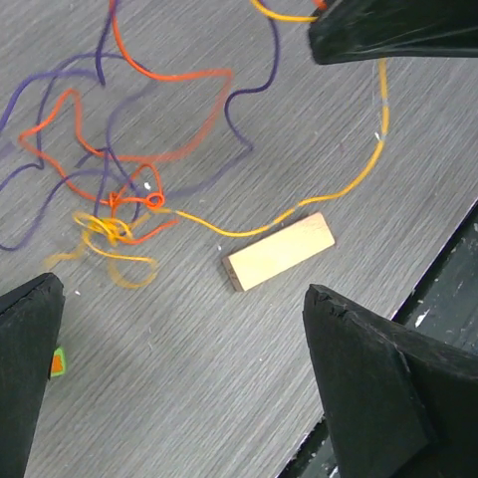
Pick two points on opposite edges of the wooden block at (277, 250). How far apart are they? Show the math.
Physical size ≈ 2.5 cm
Edges: (270, 235), (287, 268)
Apparent size = sqrt((287 - 270)^2 + (268 - 235)^2) = 37 px
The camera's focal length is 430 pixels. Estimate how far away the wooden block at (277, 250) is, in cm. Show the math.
Distance = focal length * physical size / apparent size = 430 * 2.5 / 37 = 29.1 cm
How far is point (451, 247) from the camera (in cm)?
33.8
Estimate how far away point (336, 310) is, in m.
0.12
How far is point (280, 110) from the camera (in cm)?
31.5
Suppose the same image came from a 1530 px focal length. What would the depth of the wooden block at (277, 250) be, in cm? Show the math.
Distance = focal length * physical size / apparent size = 1530 * 2.5 / 37 = 103.4 cm
